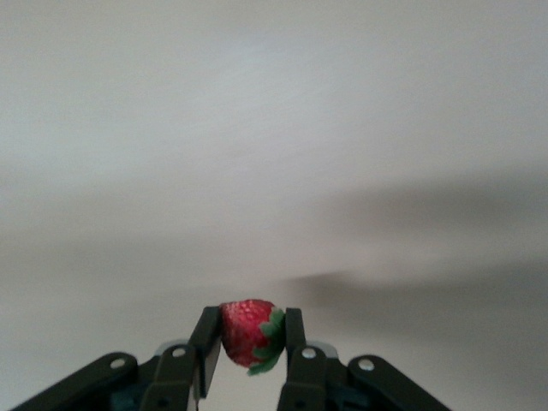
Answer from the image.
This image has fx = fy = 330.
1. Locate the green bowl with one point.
not in frame
2. Where in the image do you see the strawberry, and how far from the camera (in centimetres)?
x=249, y=330, 13.6 cm
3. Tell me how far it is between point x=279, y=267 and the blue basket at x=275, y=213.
not in the image
4. I'd like the distance from the camera to point x=373, y=141.
19.5 cm
